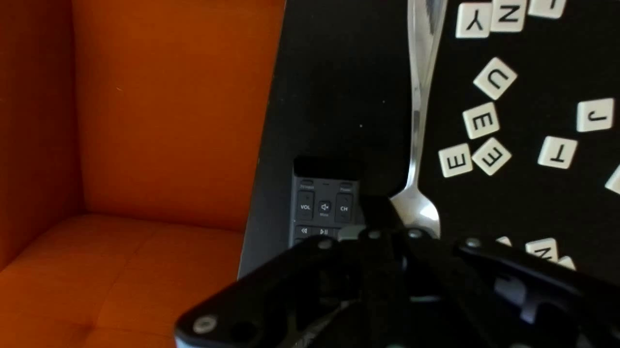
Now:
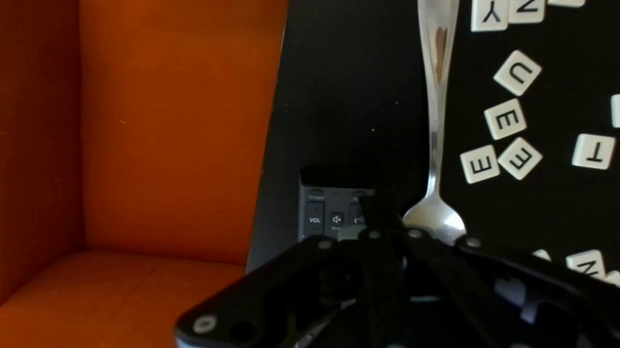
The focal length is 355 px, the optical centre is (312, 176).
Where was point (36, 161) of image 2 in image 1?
[34, 127]
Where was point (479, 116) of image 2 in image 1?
[458, 116]
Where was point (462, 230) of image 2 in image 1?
[436, 220]
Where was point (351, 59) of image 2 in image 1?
[343, 59]
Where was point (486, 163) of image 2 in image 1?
[461, 159]
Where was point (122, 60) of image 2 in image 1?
[117, 26]
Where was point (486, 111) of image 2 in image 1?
[464, 112]
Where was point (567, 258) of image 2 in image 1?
[527, 244]
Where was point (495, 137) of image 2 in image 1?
[470, 137]
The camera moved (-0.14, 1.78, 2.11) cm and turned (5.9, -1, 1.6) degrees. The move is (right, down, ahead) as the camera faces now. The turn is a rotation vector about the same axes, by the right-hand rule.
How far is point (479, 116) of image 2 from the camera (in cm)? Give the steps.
Same point in image 1: (458, 116)
Lens distortion: small
Corrected for the turn = (458, 116) rotated by (-5.9, 1, -1.6) degrees = (462, 149)
Disparity in y = 149 − 116 = 33 px
Pixels from centre = 149 − 176 = -27 px
Depth = (focal length × move down − pixels from centre × move ahead) ÷ disparity = (355 × 1.78 − (-27) × 2.11) ÷ 33 = (631.9 − (-56.97)) ÷ 33 = 688.87 ÷ 33 = 20.9 cm
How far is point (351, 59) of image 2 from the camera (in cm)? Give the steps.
Same point in image 1: (343, 59)
Lens distortion: small
Corrected for the turn = (343, 59) rotated by (-5.9, 1, -1.6) degrees = (346, 97)
Disparity in y = 97 − 59 = 38 px
Pixels from centre = 97 − 176 = -79 px
Depth = (focal length × move down − pixels from centre × move ahead) ÷ disparity = (355 × 1.78 − (-79) × 2.11) ÷ 38 = (631.9 − (-166.69)) ÷ 38 = 798.59 ÷ 38 = 21.0 cm
